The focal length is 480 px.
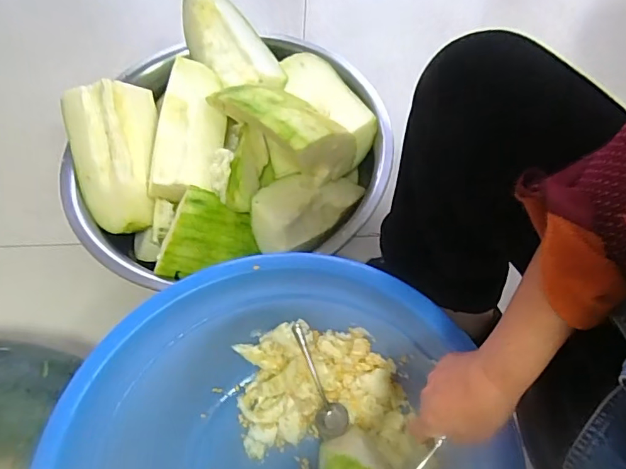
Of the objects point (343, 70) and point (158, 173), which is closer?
point (158, 173)

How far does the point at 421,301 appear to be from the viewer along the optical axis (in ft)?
1.786

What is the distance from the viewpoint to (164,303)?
57.1 centimetres

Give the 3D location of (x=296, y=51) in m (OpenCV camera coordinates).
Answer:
(-0.024, -0.314, 0.865)

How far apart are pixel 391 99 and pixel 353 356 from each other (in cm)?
53.8

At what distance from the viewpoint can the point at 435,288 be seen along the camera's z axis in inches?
22.31

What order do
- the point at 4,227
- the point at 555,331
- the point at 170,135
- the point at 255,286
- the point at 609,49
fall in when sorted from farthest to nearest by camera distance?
the point at 609,49, the point at 4,227, the point at 170,135, the point at 255,286, the point at 555,331

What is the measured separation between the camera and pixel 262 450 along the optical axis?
2.136 ft

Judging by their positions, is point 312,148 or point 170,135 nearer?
point 312,148

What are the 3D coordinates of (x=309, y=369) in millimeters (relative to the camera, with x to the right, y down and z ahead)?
(-4, 194, 667)

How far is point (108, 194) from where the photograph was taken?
0.736 m

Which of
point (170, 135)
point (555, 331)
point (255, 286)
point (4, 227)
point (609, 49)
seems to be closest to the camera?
point (555, 331)

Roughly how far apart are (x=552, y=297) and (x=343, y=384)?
390mm

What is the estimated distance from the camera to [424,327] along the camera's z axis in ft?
1.772

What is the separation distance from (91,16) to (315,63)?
0.720m

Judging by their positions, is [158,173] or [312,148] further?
[158,173]

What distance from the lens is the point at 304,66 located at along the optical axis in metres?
0.823

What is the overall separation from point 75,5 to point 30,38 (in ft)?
0.422

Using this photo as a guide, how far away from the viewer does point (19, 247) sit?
890mm

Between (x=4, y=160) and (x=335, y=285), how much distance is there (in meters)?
0.827

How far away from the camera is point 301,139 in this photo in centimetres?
60.5

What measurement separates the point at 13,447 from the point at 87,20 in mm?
1037

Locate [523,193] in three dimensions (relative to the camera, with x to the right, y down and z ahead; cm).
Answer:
(16.0, -3.0, 35.1)
